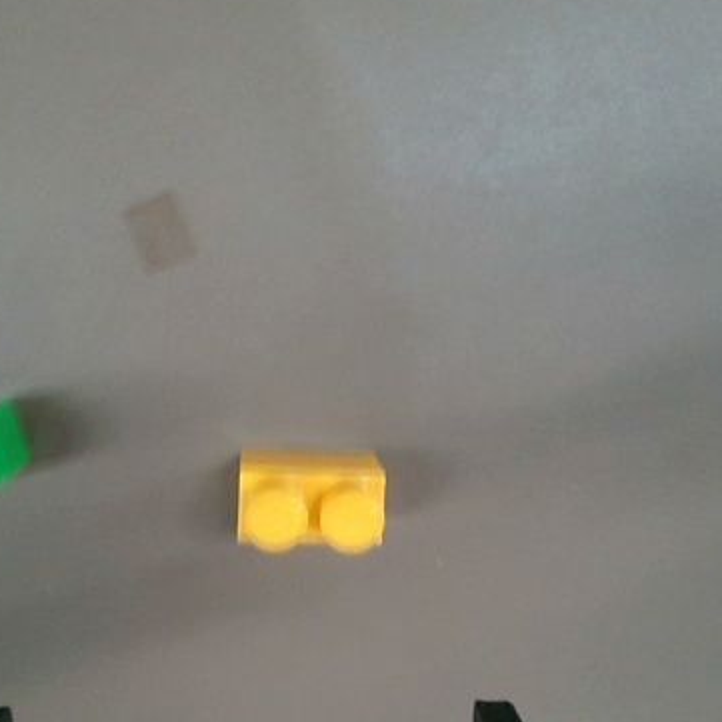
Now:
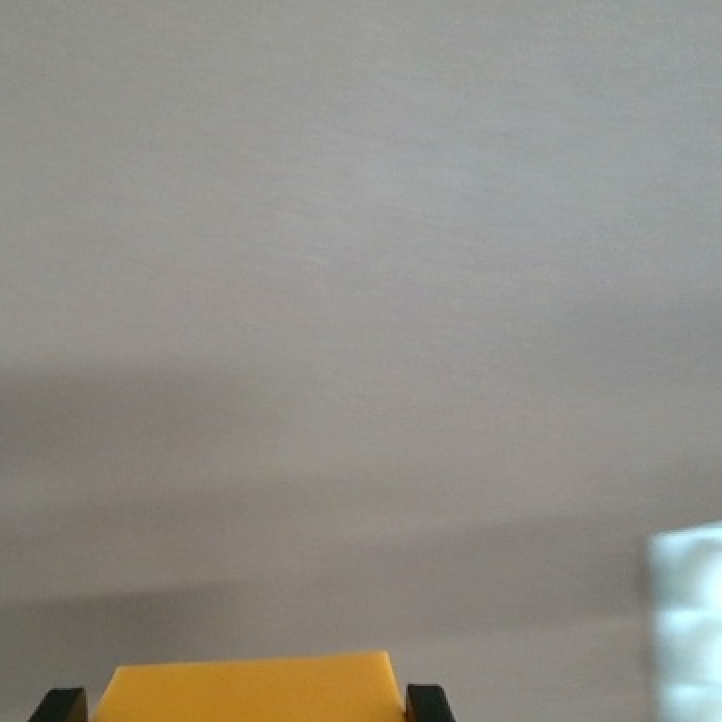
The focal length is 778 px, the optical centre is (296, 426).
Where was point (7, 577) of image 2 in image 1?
[560, 504]
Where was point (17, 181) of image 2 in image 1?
[552, 228]
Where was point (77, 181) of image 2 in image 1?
[591, 221]
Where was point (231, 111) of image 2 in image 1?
[690, 151]
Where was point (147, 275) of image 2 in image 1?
[641, 277]
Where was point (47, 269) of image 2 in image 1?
[575, 285]
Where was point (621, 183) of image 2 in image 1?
out of view
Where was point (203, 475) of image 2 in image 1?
[687, 411]
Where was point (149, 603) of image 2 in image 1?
[655, 508]
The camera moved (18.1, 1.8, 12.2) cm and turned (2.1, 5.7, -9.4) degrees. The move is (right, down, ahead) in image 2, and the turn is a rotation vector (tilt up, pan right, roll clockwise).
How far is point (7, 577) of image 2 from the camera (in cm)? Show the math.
Match in image 1: (560, 504)
Lens distortion: small
Corrected for the turn = (560, 504) rotated by (-2.1, -5.7, 9.4) degrees = (460, 565)
Shift in x = 460 - 7 = 453 px
Pixels from centre = 460 - 296 = 164 px
Depth = (focal length * move right - pixels from centre * move ahead) / shift = (778 * 18.1 - 164 * 12.2) / 453 = (14081.8 - 2000.8) / 453 = 12081 / 453 = 26.7 cm
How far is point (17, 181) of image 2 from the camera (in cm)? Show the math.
Match in image 1: (552, 228)
Lens distortion: small
Corrected for the turn = (552, 228) rotated by (-2.1, -5.7, 9.4) degrees = (493, 300)
Shift in x = 493 - 17 = 476 px
Pixels from centre = 493 - 296 = 197 px
Depth = (focal length * move right - pixels from centre * move ahead) / shift = (778 * 18.1 - 197 * 12.2) / 476 = (14081.8 - 2403.4) / 476 = 11678.4 / 476 = 24.5 cm
